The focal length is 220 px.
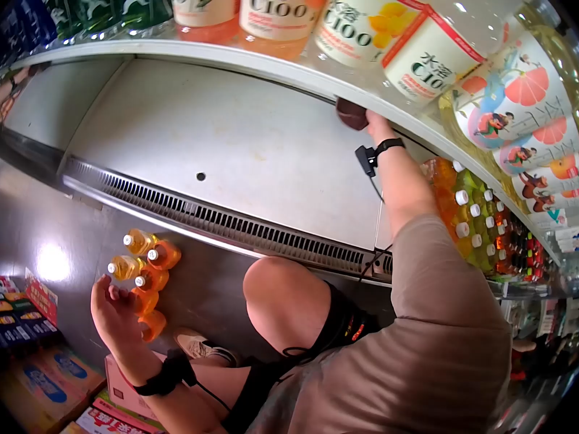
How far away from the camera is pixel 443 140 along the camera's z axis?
7.12 inches

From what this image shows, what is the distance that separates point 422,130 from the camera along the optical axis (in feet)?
0.579

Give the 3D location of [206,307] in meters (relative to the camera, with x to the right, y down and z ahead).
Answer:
(-0.313, 0.352, 0.764)

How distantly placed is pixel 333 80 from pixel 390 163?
289 millimetres

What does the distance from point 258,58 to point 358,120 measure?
1.395ft

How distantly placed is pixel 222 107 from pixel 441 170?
1.936 ft

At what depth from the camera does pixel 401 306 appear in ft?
0.755

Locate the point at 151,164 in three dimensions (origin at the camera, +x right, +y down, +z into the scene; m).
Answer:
(-0.354, -0.131, 0.482)

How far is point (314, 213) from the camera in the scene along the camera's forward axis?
0.522 m

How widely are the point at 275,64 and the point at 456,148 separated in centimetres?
20.6

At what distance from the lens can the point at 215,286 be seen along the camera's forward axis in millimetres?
780

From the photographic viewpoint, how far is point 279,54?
0.514ft

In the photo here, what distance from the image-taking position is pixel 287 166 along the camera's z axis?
1.725 ft

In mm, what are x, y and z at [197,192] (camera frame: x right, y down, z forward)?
(-207, -54, 470)

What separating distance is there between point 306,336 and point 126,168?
61.2 cm

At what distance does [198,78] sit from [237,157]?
0.969 feet

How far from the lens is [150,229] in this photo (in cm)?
77.1

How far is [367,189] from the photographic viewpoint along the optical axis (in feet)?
1.886
